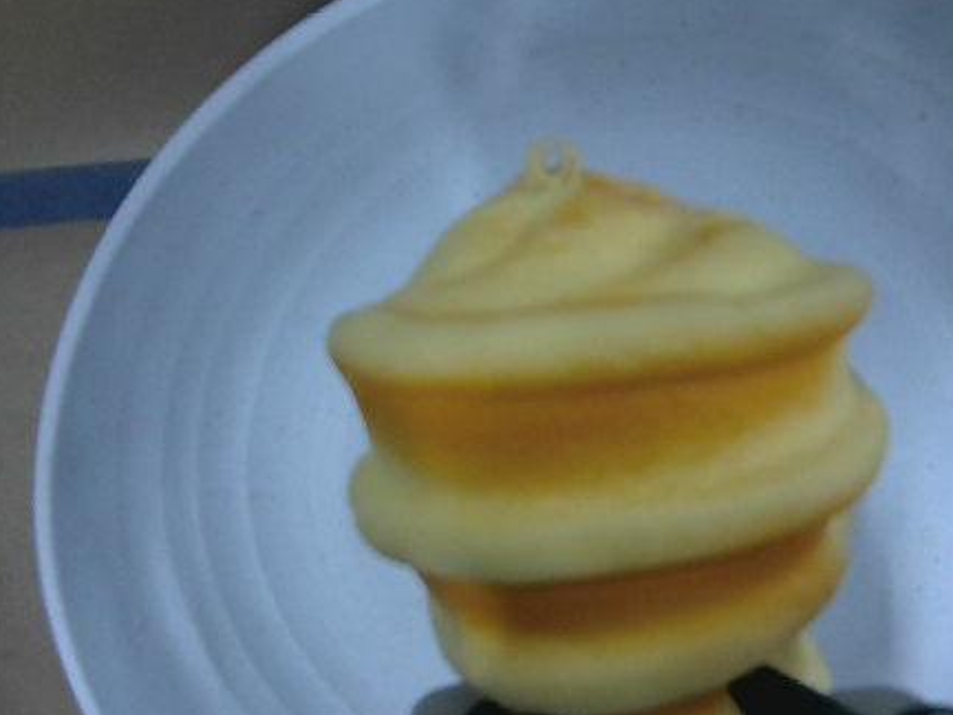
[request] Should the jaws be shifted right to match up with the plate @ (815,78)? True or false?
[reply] true
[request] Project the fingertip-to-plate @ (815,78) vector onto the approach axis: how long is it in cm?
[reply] About 1.6 cm along the axis.
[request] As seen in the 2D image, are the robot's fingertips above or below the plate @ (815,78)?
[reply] The robot's fingertips appear below the plate @ (815,78) in the 2D image.
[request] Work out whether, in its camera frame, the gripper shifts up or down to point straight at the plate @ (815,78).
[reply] It has to go up to point at the plate @ (815,78).
